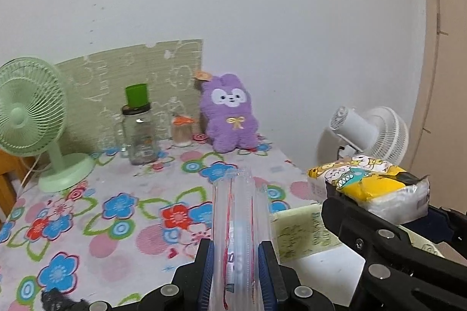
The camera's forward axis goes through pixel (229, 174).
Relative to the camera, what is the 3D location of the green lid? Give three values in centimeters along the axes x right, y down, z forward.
(-21.3, -20.2, 45.8)
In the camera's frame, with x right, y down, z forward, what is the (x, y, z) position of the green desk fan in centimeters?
(-38.1, -13.1, 32.2)
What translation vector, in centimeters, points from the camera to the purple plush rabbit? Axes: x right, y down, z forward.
(-1.9, -20.0, 56.6)
